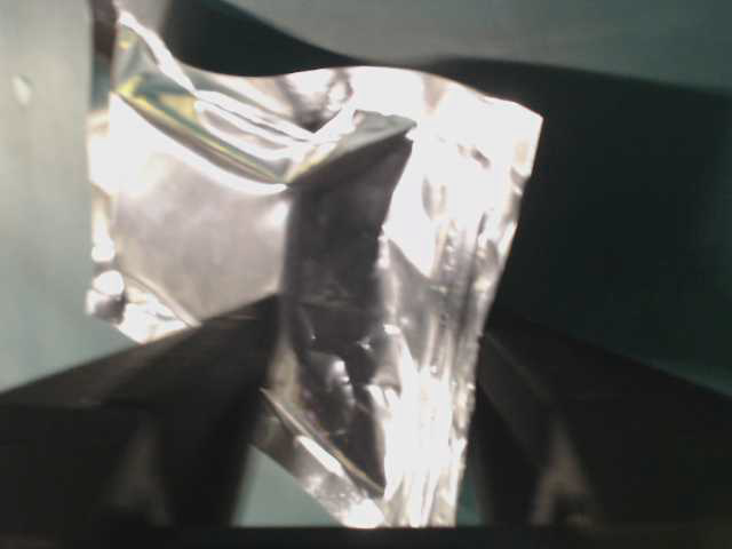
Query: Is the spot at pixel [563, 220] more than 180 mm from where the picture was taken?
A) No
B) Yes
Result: A
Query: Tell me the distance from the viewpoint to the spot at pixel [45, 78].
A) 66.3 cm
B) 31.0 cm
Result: B
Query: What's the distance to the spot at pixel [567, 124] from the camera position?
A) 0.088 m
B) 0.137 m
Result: B
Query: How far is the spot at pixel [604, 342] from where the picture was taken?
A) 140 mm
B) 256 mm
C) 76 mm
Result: A
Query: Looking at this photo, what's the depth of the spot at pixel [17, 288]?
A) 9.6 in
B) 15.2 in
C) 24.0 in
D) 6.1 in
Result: B
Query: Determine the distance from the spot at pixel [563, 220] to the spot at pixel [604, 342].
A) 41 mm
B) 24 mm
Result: B
